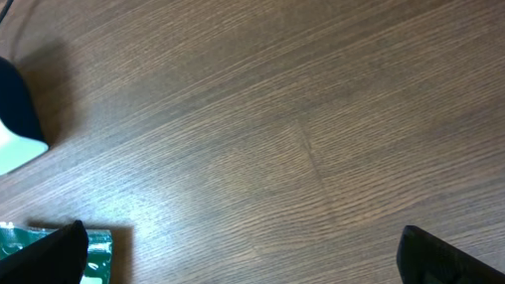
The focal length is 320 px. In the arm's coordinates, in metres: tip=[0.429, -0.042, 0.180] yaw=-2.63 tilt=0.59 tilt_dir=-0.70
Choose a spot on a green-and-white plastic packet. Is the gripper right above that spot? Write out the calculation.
Green-and-white plastic packet: pixel (17, 236)
Where the gripper would land: (294, 188)
Gap right in the image ≈ -0.279 m
Gap up in the image ≈ -0.054 m
Image right, in the arm's axes = (cos(yaw), sin(yaw)) = (cos(-2.63), sin(-2.63)) = (-0.872, -0.490)
Image up, in the arm's axes = (-sin(yaw), cos(yaw)) = (0.490, -0.872)
Move = gap right × image right + gap up × image up = -0.279 × (-0.872, -0.490) + (-0.054) × (0.490, -0.872) = (0.217, 0.184) m
Goal = tip + move = (0.429, -0.042) + (0.217, 0.184) = (0.646, 0.142) m
Distance to move = √(0.217² + 0.184²) = 0.285 m
Lined up (within 0.02 m)? 0.285 ≥ 0.02, so no
